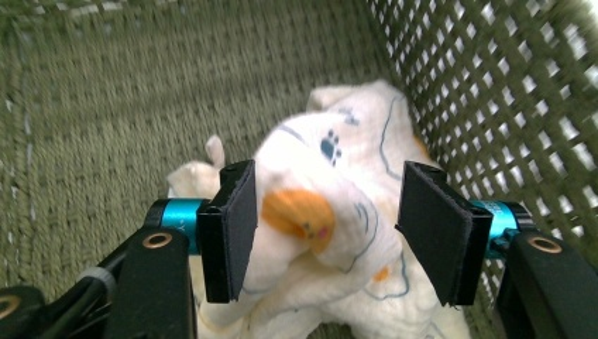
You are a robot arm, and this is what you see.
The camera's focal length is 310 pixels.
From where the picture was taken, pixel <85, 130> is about 19.3 cm away.
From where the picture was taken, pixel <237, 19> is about 22.5 cm away.
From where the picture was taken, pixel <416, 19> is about 18.7 cm away.
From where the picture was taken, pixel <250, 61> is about 21.7 cm away.
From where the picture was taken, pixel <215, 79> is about 21.0 cm away.
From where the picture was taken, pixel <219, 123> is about 20.2 cm away.
